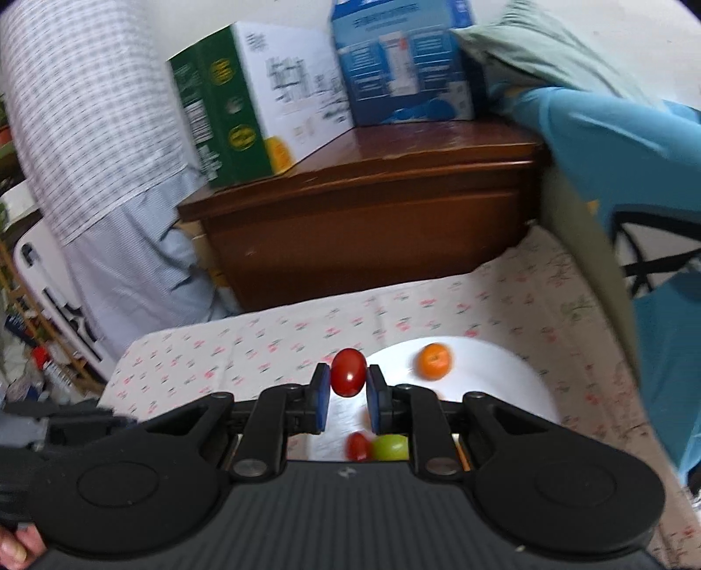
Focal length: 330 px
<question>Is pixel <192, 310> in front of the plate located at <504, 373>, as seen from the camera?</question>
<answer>no</answer>
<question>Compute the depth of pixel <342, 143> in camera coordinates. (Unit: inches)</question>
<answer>Pixel <342, 143> sits about 18.1 inches away.</answer>
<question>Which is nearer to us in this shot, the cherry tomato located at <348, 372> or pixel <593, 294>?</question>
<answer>The cherry tomato located at <348, 372>, I think.</answer>
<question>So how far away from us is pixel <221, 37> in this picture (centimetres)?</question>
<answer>Estimated at 26.1 centimetres.</answer>
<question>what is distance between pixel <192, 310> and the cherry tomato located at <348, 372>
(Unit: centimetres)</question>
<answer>Straight line: 64.7 centimetres.</answer>
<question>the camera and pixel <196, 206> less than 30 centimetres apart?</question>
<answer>no</answer>
